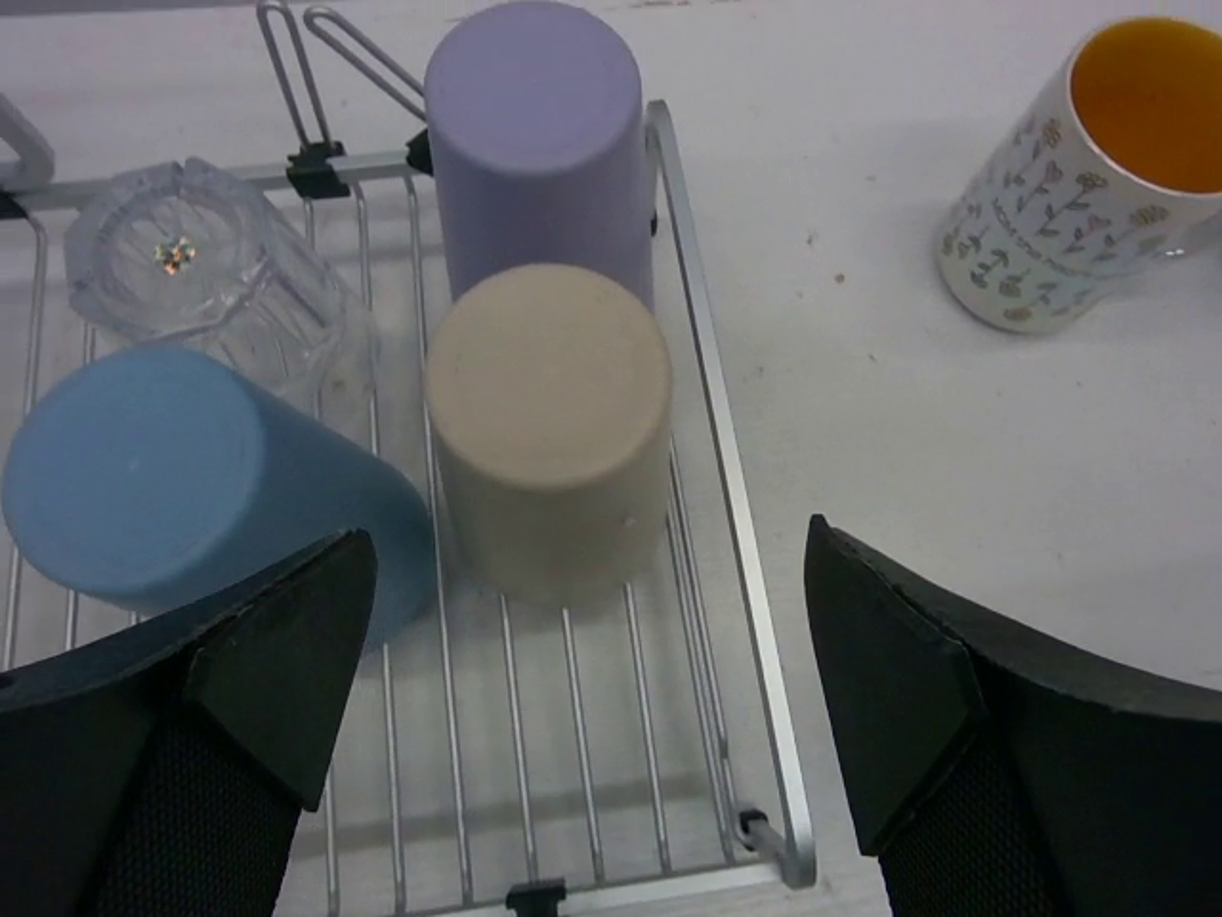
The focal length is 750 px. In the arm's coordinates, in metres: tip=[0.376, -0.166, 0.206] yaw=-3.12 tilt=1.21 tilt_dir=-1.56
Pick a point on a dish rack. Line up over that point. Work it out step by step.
Dish rack: at (762, 669)
Going straight down, the gripper lands at: (587, 675)
Error right in the image ≈ 0.056 m
Error up in the image ≈ -0.007 m
Image right, in the arm's axes = (cos(yaw), sin(yaw)) = (cos(-3.12), sin(-3.12)) = (-1.000, -0.022)
Image up, in the arm's axes = (-sin(yaw), cos(yaw)) = (0.022, -1.000)
Move = error right · image right + error up · image up = 0.056 · (-1.000, -0.022) + (-0.007) · (0.022, -1.000) = (-0.056, 0.006) m
Target = tip + move = (0.376, -0.166) + (-0.056, 0.006) = (0.320, -0.160) m
Distance to move = √((-0.056)² + 0.006²) = 0.056 m
Lined up before the move (within 0.02 m)? 0.056 ≥ 0.02, so no
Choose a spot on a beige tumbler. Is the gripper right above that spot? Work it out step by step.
Beige tumbler: at (550, 430)
Going straight down, the gripper lands at: (587, 675)
Error right in the image ≈ -0.008 m
Error up in the image ≈ 0.038 m
Image right, in the arm's axes = (cos(yaw), sin(yaw)) = (cos(-3.12), sin(-3.12)) = (-1.000, -0.022)
Image up, in the arm's axes = (-sin(yaw), cos(yaw)) = (0.022, -1.000)
Move = error right · image right + error up · image up = -0.008 · (-1.000, -0.022) + 0.038 · (0.022, -1.000) = (0.009, -0.038) m
Target = tip + move = (0.376, -0.166) + (0.009, -0.038) = (0.385, -0.204) m
Distance to move = √(0.009² + (-0.038)²) = 0.039 m
Lined up (within 0.02 m)? 0.039 ≥ 0.02, so no
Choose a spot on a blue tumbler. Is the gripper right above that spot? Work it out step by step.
Blue tumbler: at (182, 488)
Going straight down, the gripper lands at: (587, 675)
Error right in the image ≈ -0.090 m
Error up in the image ≈ 0.025 m
Image right, in the arm's axes = (cos(yaw), sin(yaw)) = (cos(-3.12), sin(-3.12)) = (-1.000, -0.022)
Image up, in the arm's axes = (-sin(yaw), cos(yaw)) = (0.022, -1.000)
Move = error right · image right + error up · image up = -0.090 · (-1.000, -0.022) + 0.025 · (0.022, -1.000) = (0.091, -0.023) m
Target = tip + move = (0.376, -0.166) + (0.091, -0.023) = (0.467, -0.189) m
Distance to move = √(0.091² + (-0.023)²) = 0.094 m
Lined up (within 0.02 m)? 0.094 ≥ 0.02, so no
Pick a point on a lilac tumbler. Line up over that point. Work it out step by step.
Lilac tumbler: at (535, 134)
Going straight down, the gripper lands at: (587, 675)
Error right in the image ≈ -0.014 m
Error up in the image ≈ 0.121 m
Image right, in the arm's axes = (cos(yaw), sin(yaw)) = (cos(-3.12), sin(-3.12)) = (-1.000, -0.022)
Image up, in the arm's axes = (-sin(yaw), cos(yaw)) = (0.022, -1.000)
Move = error right · image right + error up · image up = -0.014 · (-1.000, -0.022) + 0.121 · (0.022, -1.000) = (0.017, -0.121) m
Target = tip + move = (0.376, -0.166) + (0.017, -0.121) = (0.393, -0.287) m
Distance to move = √(0.017² + (-0.121)²) = 0.122 m
Lined up before the move (within 0.02 m)? 0.122 ≥ 0.02, so no
